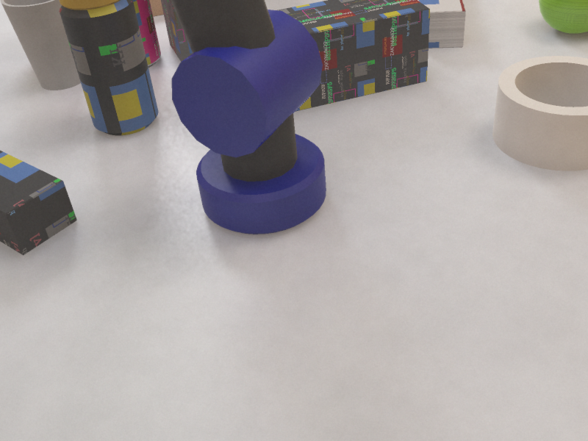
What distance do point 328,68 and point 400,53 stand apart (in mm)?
72

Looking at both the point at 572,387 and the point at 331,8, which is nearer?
the point at 572,387

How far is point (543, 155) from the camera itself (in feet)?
1.679

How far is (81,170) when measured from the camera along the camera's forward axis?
1.871ft

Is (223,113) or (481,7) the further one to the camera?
(481,7)

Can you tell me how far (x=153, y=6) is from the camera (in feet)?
2.752

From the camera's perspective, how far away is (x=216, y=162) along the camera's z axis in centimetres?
49.8

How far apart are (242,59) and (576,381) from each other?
10.46 inches

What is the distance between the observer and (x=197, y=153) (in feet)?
1.896

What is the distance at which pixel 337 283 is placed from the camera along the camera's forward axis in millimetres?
436

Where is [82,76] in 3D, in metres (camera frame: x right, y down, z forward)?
(-0.182, -0.124, 0.579)

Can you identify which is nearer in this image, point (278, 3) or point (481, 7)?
point (481, 7)

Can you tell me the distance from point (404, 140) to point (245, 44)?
19.8cm

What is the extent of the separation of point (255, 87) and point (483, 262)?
18.6cm

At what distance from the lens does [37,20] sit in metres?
0.645

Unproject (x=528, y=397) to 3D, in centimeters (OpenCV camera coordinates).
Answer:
(12.4, 9.3, 35.5)

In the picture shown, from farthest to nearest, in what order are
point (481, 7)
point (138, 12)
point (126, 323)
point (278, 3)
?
point (278, 3)
point (481, 7)
point (138, 12)
point (126, 323)

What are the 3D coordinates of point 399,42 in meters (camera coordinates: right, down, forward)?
(0.096, -0.163, 0.614)

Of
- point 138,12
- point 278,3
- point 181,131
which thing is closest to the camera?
point 181,131

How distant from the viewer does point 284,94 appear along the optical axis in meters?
0.431

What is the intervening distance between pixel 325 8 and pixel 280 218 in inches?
9.88

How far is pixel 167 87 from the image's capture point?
0.683 m

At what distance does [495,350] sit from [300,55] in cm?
22.3
